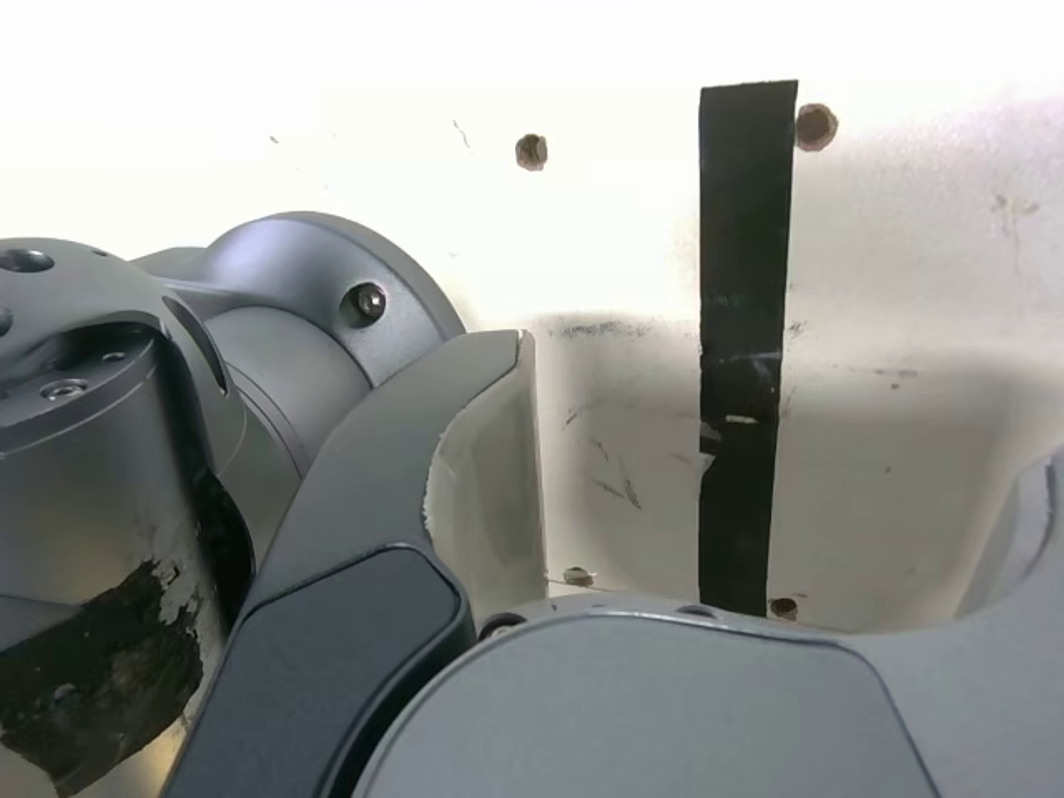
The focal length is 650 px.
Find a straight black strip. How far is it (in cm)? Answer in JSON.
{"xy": [743, 120], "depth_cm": 14.3}
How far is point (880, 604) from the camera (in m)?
0.18
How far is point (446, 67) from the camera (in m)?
0.16
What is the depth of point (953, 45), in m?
0.12
